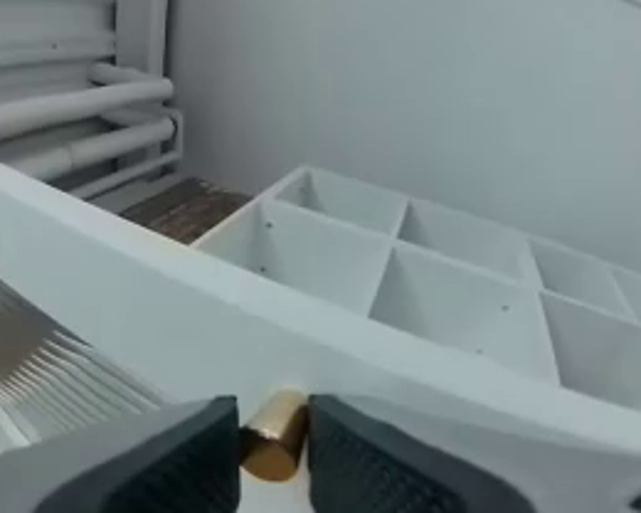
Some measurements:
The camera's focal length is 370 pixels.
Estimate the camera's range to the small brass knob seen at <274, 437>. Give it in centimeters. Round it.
10

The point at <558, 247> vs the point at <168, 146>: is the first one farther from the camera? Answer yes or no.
no

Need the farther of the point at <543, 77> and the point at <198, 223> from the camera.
point at <198, 223>

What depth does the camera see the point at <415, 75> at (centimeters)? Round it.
114

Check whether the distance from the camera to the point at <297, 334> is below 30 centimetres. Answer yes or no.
yes

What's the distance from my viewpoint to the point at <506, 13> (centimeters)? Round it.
97

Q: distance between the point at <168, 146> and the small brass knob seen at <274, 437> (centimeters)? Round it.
149

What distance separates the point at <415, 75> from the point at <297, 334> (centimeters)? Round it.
124

